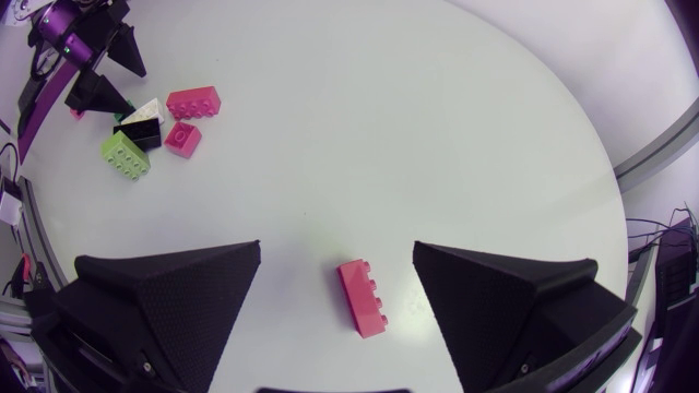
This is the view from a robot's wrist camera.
Please report the distance between the lens and the spot at pixel (x=319, y=57). I need it in mm. Answer: 309 mm
distance from camera to the spot at pixel (x=489, y=358)? I need it in mm. Answer: 50 mm
need distance the spot at pixel (x=489, y=358) to the spot at pixel (x=319, y=57)
I need it in mm. Answer: 351 mm
how far away is the spot at pixel (x=338, y=368) from the camera in this shot
I need it in mm. Answer: 177 mm
how much further back is the spot at pixel (x=326, y=54) compared to the spot at pixel (x=488, y=224)
I need it in mm. Answer: 74 mm
Estimate depth: the spot at pixel (x=478, y=190). I need it in mm. Answer: 253 mm
Could you estimate how far the spot at pixel (x=368, y=287) is from the camera? I need it in mm. Answer: 180 mm
